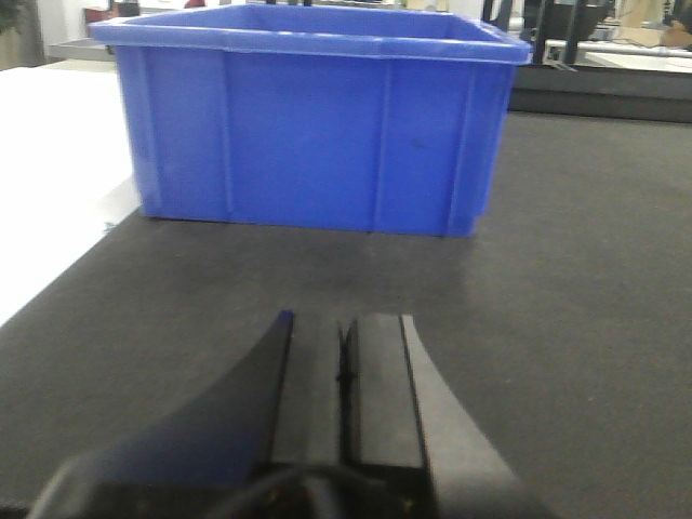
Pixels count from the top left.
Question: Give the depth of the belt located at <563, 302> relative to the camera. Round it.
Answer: 40 centimeters

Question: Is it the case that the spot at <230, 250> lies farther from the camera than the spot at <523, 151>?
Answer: no

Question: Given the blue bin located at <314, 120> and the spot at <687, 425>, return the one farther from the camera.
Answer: the blue bin located at <314, 120>

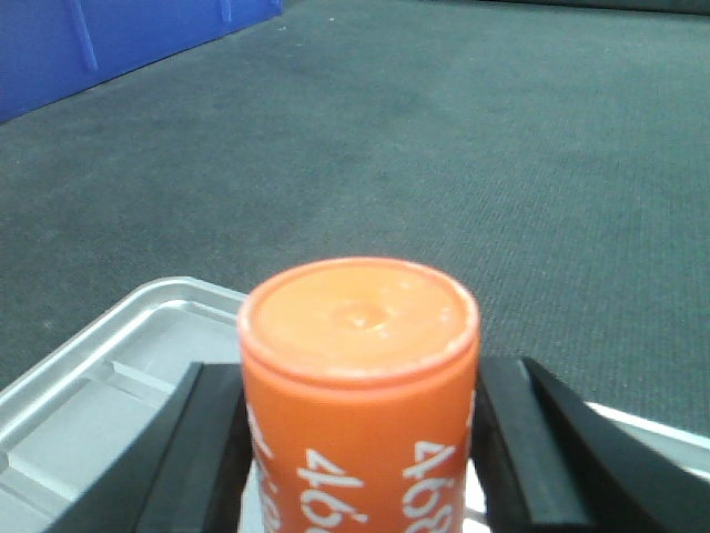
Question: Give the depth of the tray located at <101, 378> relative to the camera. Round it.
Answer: 19 centimeters

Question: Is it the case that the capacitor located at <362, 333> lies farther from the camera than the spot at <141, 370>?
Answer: no

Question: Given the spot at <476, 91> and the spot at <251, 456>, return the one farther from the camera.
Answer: the spot at <476, 91>

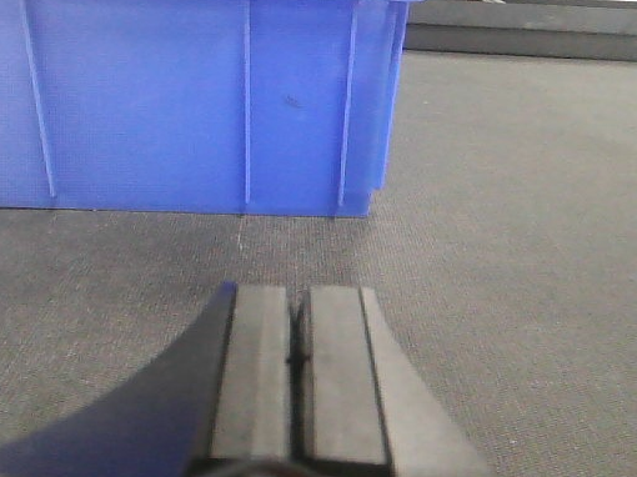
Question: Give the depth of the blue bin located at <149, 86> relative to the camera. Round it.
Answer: 39 centimeters

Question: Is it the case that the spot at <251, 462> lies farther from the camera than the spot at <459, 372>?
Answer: no

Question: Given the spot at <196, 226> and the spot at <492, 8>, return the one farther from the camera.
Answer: the spot at <492, 8>

